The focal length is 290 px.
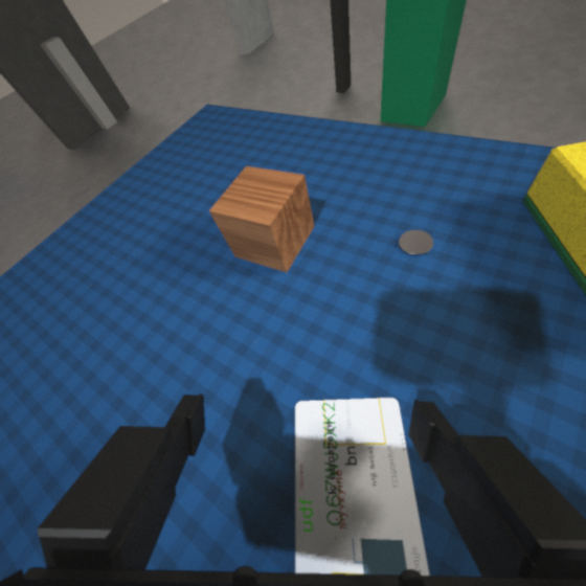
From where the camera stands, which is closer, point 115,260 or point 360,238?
point 360,238

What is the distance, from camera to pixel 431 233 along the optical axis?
0.20 metres

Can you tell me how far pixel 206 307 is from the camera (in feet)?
0.69

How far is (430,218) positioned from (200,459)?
215 millimetres

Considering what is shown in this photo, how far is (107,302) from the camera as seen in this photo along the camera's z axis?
0.757 ft

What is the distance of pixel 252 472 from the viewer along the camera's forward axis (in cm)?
14.7

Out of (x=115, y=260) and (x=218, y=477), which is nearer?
(x=218, y=477)

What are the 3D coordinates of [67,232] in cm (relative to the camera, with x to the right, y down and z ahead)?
(-22.7, -6.1, 29.4)

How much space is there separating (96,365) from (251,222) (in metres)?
0.15

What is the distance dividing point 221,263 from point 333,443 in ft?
0.49

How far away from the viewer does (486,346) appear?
157 millimetres

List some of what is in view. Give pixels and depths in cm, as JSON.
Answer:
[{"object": "coin", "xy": [415, 243], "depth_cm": 20.0}, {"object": "card", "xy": [355, 490], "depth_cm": 13.5}, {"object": "block", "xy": [265, 217], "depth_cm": 17.7}]

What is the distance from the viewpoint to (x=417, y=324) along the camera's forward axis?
0.17 metres

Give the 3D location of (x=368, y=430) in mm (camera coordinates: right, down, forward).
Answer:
(38, 69, 146)

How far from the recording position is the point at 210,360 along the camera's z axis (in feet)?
0.61

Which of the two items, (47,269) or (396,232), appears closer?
(396,232)

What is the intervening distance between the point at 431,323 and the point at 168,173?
29.9 centimetres

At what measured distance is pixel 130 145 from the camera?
1.84 meters
